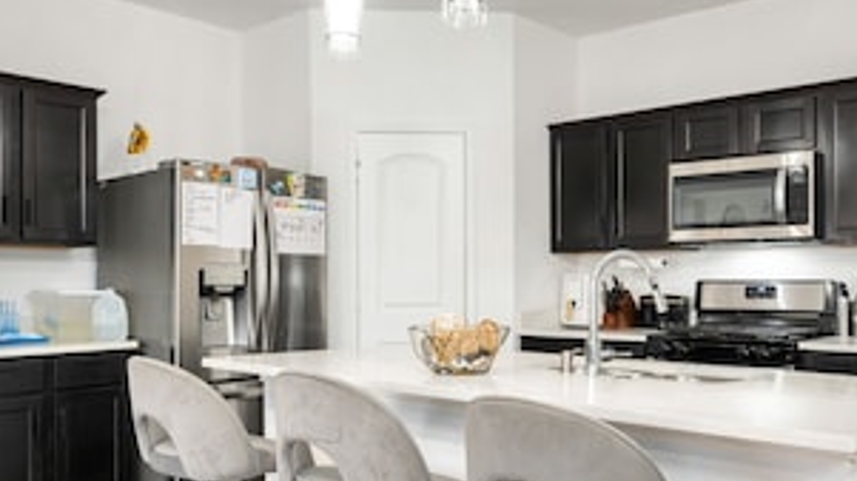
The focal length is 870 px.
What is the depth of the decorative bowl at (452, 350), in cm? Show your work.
Edges: (409, 336), (508, 338)
True size ≈ 29.0 cm
Apparent size = sqrt((508 - 409)^2 + (338 - 336)^2) = 99 px
Depth = focal length * true size / apparent size = 870 * 29.0 / 99 = 254.8 cm
